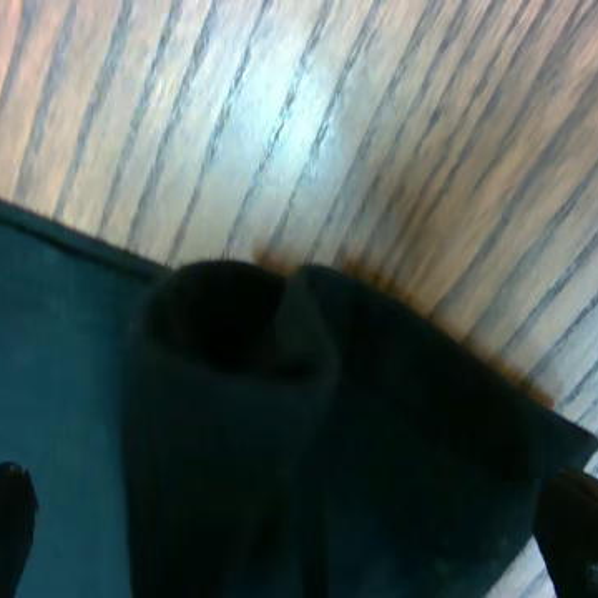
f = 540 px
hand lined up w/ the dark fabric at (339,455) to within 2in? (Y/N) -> Y
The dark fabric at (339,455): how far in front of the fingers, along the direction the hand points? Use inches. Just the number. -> 1.2
